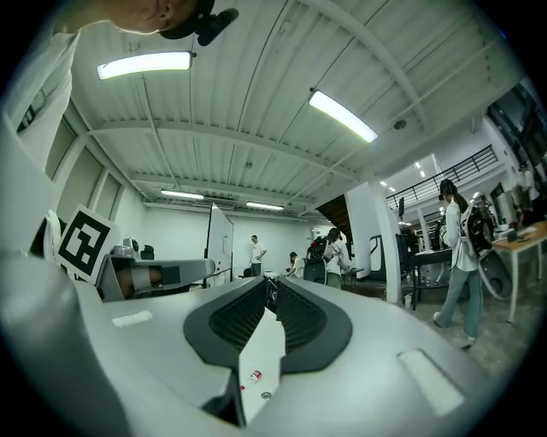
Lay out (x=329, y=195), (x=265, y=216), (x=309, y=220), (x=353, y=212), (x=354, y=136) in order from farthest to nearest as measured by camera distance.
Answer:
(x=309, y=220) → (x=265, y=216) → (x=329, y=195) → (x=353, y=212) → (x=354, y=136)

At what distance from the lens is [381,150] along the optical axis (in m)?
1.958

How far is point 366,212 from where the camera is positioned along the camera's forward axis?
289.1cm

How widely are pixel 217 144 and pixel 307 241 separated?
4.604 m

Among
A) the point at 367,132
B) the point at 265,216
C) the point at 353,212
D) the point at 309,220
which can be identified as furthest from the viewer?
the point at 309,220

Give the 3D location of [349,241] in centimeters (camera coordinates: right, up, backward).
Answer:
(287.9, -103.2, -434.8)

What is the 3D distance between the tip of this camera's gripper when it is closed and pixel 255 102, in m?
1.909

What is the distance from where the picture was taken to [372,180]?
2348 millimetres

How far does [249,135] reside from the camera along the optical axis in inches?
70.28

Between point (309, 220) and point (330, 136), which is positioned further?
point (309, 220)

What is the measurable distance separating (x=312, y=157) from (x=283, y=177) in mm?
924

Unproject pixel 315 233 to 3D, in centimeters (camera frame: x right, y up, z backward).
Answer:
(171.3, -79.5, -497.7)

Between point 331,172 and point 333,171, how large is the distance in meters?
0.379

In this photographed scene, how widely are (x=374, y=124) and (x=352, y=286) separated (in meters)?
3.268

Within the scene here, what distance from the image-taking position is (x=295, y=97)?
4.134ft

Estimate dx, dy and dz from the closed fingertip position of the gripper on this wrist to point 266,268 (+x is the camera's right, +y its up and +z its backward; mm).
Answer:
(-231, -1867, -4182)

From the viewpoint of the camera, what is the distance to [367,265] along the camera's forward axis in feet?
8.499

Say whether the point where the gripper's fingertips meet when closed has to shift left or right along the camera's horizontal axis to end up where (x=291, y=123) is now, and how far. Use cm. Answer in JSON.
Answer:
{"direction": "right", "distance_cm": 28.1}

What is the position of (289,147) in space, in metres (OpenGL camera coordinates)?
(0.277, 1.134, -2.042)

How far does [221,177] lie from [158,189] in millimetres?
2265

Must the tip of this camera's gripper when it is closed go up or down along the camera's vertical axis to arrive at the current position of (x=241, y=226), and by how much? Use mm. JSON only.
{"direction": "down", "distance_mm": 404}

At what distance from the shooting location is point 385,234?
6.598ft

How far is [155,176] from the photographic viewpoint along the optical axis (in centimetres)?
247.2

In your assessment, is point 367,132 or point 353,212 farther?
point 353,212

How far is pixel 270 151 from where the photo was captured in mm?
1950

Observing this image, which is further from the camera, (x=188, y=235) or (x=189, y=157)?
(x=188, y=235)

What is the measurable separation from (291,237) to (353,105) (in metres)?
4.437
